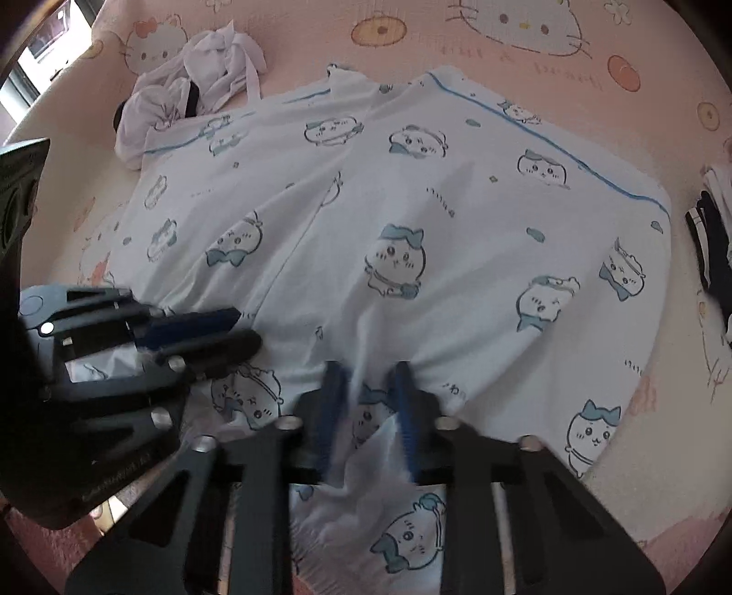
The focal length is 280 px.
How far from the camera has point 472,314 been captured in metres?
0.13

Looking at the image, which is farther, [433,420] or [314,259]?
[314,259]

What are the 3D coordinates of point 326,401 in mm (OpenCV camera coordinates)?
(-14, 34, 96)

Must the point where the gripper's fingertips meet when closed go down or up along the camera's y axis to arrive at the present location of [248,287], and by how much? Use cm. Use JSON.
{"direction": "up", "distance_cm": 4.8}

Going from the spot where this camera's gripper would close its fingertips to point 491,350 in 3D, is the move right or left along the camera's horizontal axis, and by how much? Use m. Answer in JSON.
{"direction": "right", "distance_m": 0.058}

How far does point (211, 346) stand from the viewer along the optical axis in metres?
0.12

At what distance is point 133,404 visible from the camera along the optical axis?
76mm

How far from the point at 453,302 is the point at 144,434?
14.5 cm

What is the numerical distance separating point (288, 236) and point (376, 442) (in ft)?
0.41

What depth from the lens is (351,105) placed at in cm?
21.0

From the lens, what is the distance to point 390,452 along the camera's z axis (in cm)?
11.1

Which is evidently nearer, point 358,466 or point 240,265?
point 358,466

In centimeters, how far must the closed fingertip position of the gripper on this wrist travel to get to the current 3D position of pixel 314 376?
2.6

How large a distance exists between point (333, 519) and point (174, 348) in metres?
0.11

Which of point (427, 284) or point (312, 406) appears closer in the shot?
point (312, 406)

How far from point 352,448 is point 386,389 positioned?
0.03 m

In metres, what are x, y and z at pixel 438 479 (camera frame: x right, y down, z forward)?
(0.021, 0.050, 0.069)

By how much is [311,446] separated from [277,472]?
0.051 ft

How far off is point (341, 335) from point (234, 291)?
0.247ft

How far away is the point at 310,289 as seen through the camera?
5.87 inches

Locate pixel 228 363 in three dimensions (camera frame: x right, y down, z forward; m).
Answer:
(-0.068, 0.028, 0.125)

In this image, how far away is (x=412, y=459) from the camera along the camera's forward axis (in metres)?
0.07

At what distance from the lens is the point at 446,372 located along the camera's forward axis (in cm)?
12.4

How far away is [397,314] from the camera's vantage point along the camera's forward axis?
0.13 metres

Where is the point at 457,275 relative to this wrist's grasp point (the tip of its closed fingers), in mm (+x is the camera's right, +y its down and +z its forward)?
(46, -53, 11)
